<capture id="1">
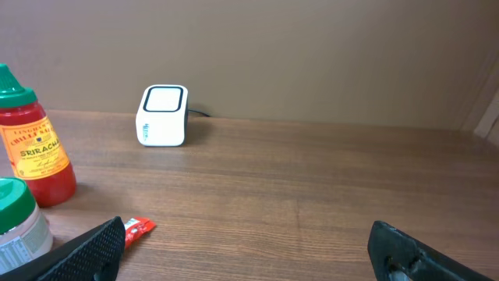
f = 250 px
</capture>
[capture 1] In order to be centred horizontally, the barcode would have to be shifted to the right.
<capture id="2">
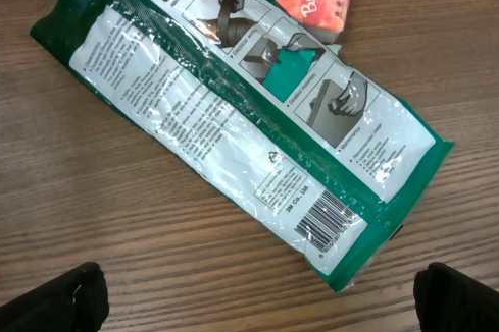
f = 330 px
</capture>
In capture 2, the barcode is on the right.
